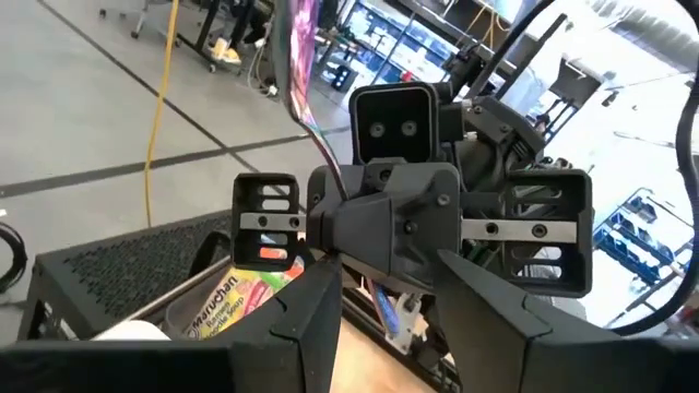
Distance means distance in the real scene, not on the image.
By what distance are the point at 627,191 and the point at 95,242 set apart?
533.4 centimetres

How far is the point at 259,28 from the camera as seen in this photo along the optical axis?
3.935m

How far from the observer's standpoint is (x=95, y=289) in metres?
0.730

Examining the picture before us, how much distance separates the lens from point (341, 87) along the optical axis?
505.0 centimetres

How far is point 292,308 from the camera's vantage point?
0.069 meters

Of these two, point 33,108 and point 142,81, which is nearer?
point 33,108

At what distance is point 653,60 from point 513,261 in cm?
479.3

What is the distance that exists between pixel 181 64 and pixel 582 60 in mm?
4574

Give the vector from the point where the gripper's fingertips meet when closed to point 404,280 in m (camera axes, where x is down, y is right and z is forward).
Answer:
(0.012, 0.010, 0.027)

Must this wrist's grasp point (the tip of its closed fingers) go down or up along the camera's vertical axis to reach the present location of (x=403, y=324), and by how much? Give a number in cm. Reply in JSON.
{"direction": "down", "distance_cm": 22.8}

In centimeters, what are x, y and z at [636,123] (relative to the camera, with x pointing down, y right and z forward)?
(-91.0, 339.9, 418.3)

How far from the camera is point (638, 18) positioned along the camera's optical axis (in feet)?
10.503

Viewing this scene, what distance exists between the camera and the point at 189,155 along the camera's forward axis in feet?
7.827

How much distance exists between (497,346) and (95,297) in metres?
0.871

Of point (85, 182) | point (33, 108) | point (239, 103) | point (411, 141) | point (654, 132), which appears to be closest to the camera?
point (411, 141)

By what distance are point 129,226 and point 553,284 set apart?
1.860m

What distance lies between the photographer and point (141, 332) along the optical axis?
36.2 cm

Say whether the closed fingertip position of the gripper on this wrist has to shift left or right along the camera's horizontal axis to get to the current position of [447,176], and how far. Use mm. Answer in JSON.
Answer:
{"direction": "right", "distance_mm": 32}

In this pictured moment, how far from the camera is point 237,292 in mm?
433

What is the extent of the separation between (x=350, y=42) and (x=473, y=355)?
518.9cm

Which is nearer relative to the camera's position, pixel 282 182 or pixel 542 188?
pixel 542 188

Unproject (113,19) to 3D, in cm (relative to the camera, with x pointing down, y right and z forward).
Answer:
(-182.9, -242.0, 353.3)

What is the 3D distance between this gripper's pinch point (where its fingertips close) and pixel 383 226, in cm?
2.1

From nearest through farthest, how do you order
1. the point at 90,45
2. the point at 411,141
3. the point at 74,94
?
the point at 411,141
the point at 74,94
the point at 90,45

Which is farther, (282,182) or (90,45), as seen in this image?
(90,45)

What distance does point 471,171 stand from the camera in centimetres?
24.6

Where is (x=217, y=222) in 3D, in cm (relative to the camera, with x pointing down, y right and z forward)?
(7.0, -42.1, 110.5)
